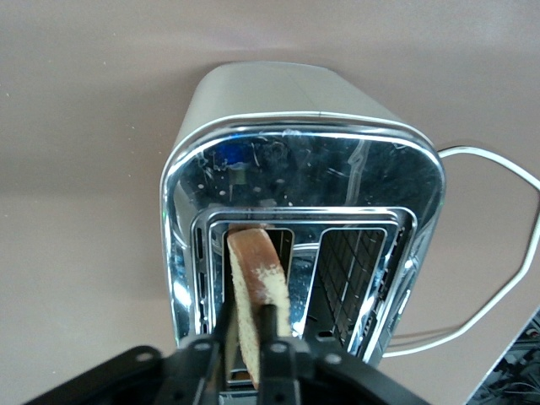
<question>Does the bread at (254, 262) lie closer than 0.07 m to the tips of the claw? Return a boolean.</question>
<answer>True</answer>
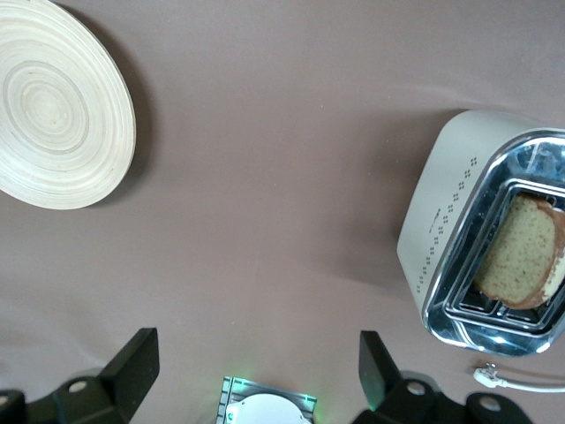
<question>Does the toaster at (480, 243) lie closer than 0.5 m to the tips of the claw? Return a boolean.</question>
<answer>True</answer>
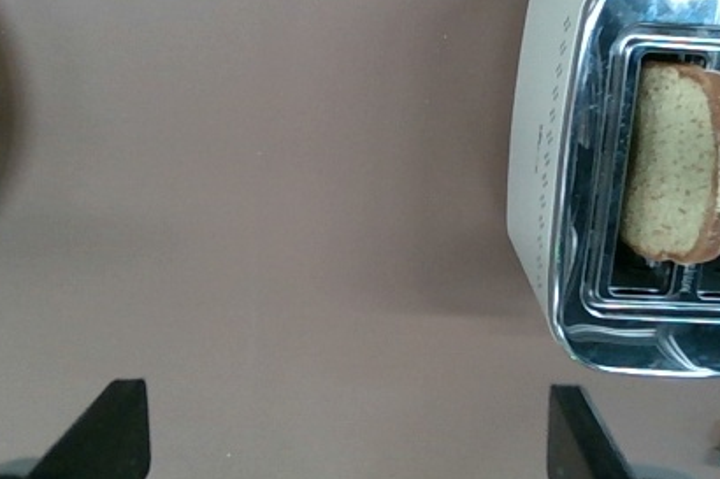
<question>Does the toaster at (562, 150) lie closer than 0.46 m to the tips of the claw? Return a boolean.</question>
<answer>True</answer>
